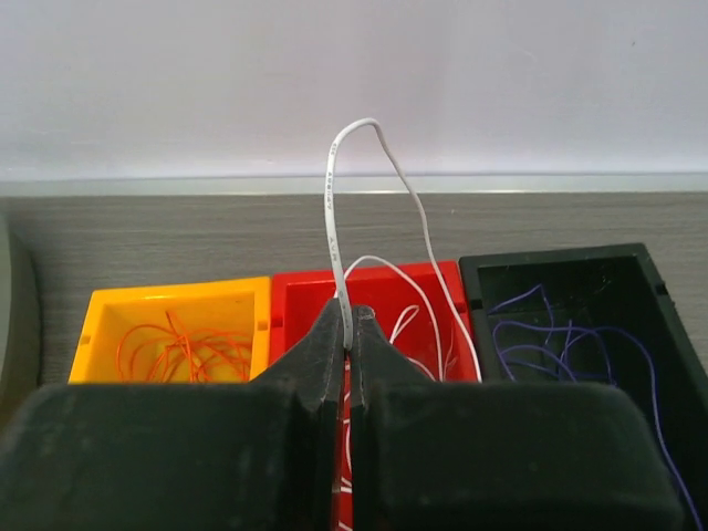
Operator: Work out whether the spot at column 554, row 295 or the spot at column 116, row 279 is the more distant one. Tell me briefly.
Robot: The spot at column 116, row 279, I'd say.
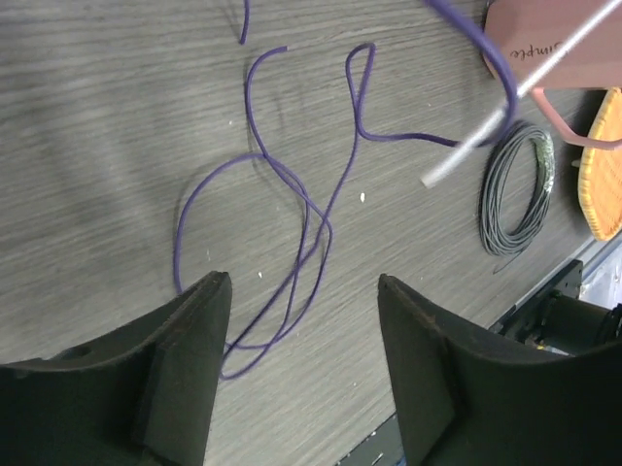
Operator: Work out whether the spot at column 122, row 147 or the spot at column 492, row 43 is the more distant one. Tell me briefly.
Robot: The spot at column 492, row 43, I'd say.
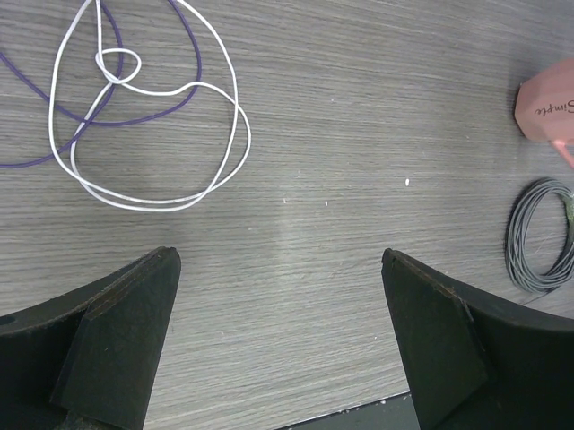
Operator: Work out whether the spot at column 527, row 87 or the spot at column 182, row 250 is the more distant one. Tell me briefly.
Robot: The spot at column 527, row 87, I'd say.
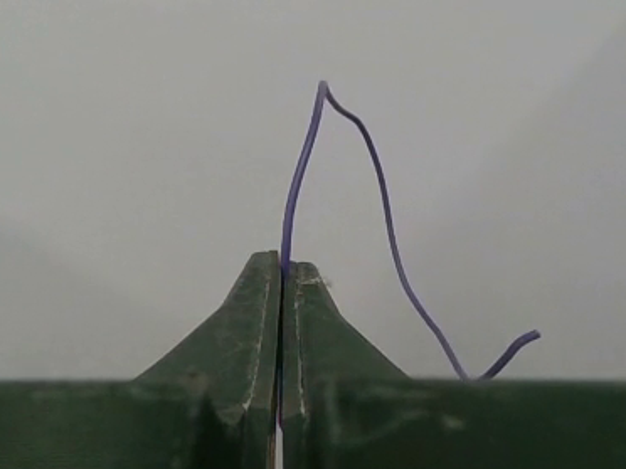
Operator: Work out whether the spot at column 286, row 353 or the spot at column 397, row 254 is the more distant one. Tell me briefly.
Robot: The spot at column 397, row 254, I'd say.
